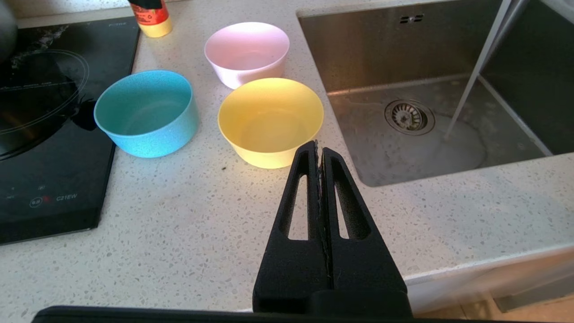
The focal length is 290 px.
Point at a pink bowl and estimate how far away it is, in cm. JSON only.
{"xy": [245, 50], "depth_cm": 45.5}
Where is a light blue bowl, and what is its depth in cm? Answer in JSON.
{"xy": [146, 117], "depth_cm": 38.6}
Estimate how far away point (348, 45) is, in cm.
63.9
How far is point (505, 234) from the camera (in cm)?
28.8
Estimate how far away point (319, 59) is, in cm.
65.1
